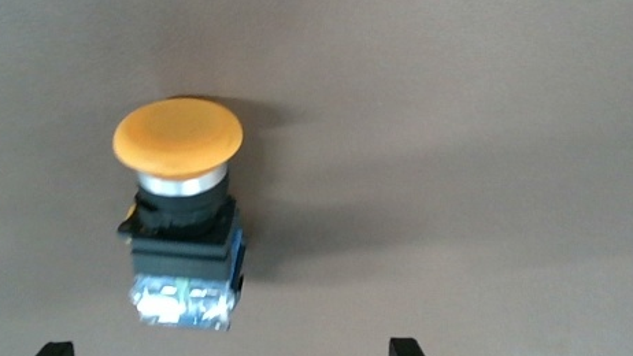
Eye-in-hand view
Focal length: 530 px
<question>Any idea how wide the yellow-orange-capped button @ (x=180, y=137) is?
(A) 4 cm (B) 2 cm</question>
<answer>A</answer>
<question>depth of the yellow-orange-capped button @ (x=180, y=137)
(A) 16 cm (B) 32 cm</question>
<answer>A</answer>
